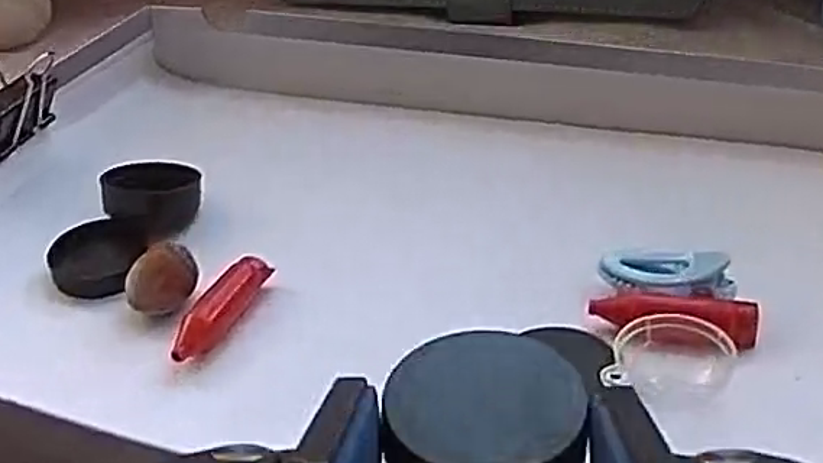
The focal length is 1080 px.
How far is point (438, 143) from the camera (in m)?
0.388
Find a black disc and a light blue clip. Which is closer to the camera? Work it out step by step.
Black disc: pixel (488, 418), depth ≈ 12.2 cm
Light blue clip: pixel (664, 269), depth ≈ 30.0 cm
Compare the depths: 12.2 < 30.0
Closer to the camera: black disc
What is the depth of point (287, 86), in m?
0.430
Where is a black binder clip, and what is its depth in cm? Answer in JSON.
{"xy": [19, 106], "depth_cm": 36.2}
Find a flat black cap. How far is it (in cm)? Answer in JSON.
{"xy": [100, 262], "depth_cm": 31.4}
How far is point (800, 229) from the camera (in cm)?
33.0
